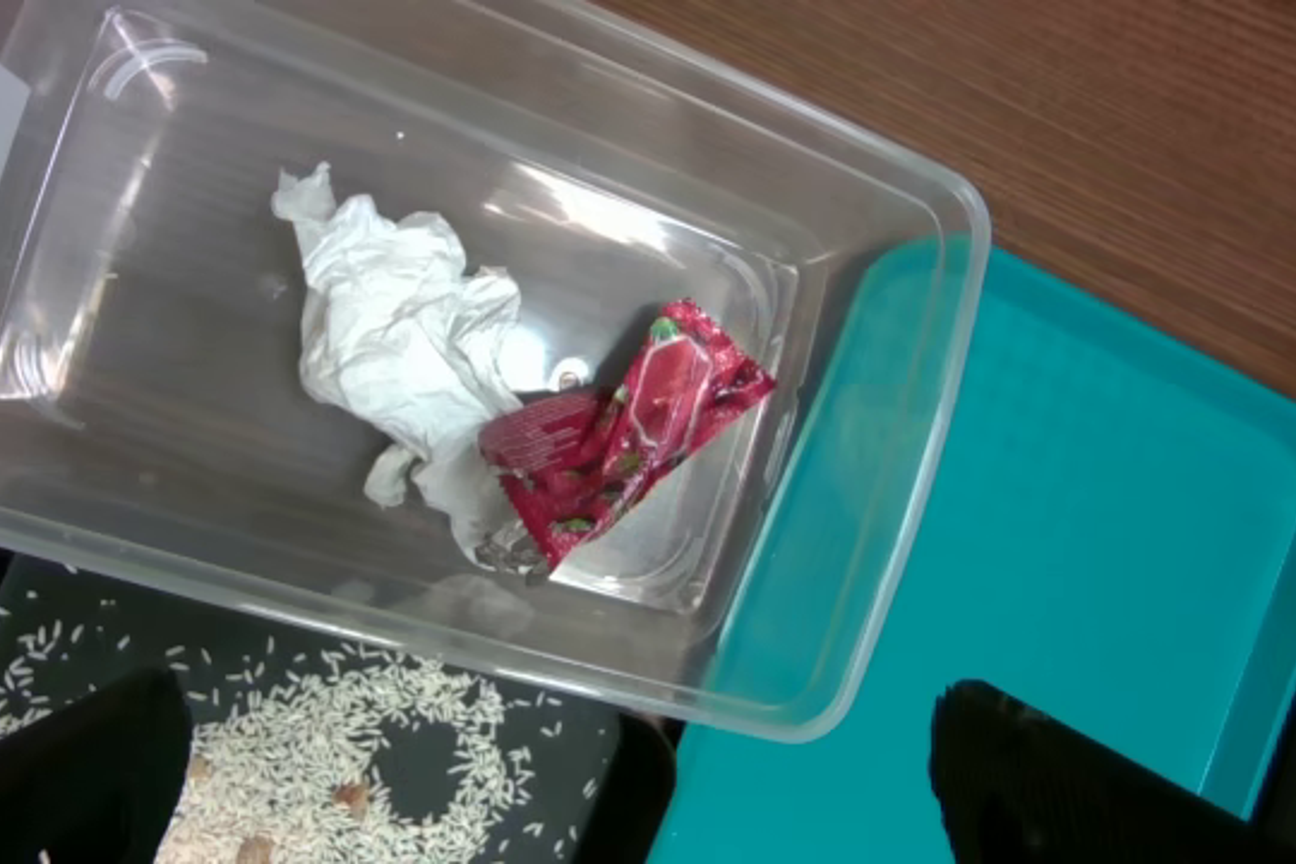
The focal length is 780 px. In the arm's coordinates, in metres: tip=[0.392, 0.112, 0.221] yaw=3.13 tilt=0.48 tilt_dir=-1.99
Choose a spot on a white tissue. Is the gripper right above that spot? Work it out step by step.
White tissue: pixel (404, 322)
Going straight down, the gripper lands at: (451, 513)
Error right in the picture ≈ -0.018 m
Error up in the picture ≈ 0.067 m
Picture right, in the arm's axes = (cos(yaw), sin(yaw)) = (cos(3.13), sin(3.13)) = (-1.000, 0.012)
Picture up, in the arm's axes = (-sin(yaw), cos(yaw)) = (-0.012, -1.000)
Move = error right × picture right + error up × picture up = -0.018 × (-1.000, 0.012) + 0.067 × (-0.012, -1.000) = (0.017, -0.067) m
Goal = tip + move = (0.392, 0.112) + (0.017, -0.067) = (0.409, 0.045) m
Length of the move = √(0.017² + (-0.067)²) = 0.069 m
Lined up (within 0.02 m)? 0.069 ≥ 0.02, so no
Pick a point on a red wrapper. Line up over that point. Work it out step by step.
Red wrapper: pixel (586, 447)
Going straight down, the gripper lands at: (451, 513)
Error right in the picture ≈ 0.049 m
Error up in the picture ≈ 0.026 m
Picture right, in the arm's axes = (cos(yaw), sin(yaw)) = (cos(3.13), sin(3.13)) = (-1.000, 0.012)
Picture up, in the arm's axes = (-sin(yaw), cos(yaw)) = (-0.012, -1.000)
Move = error right × picture right + error up × picture up = 0.049 × (-1.000, 0.012) + 0.026 × (-0.012, -1.000) = (-0.049, -0.025) m
Goal = tip + move = (0.392, 0.112) + (-0.049, -0.025) = (0.343, 0.087) m
Length of the move = √((-0.049)² + (-0.025)²) = 0.055 m
Lined up to begin with (within 0.02 m)? 0.055 ≥ 0.02, so no
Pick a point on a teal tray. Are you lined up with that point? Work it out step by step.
Teal tray: pixel (1114, 586)
Going straight down, the gripper lands at: (451, 513)
Error right in the picture ≈ 0.330 m
Error up in the picture ≈ -0.044 m
Picture right, in the arm's axes = (cos(yaw), sin(yaw)) = (cos(3.13), sin(3.13)) = (-1.000, 0.012)
Picture up, in the arm's axes = (-sin(yaw), cos(yaw)) = (-0.012, -1.000)
Move = error right × picture right + error up × picture up = 0.330 × (-1.000, 0.012) + (-0.044) × (-0.012, -1.000) = (-0.329, 0.048) m
Goal = tip + move = (0.392, 0.112) + (-0.329, 0.048) = (0.063, 0.160) m
Length of the move = √((-0.329)² + 0.048²) = 0.332 m
Lined up (within 0.02 m)? 0.332 ≥ 0.02, so no
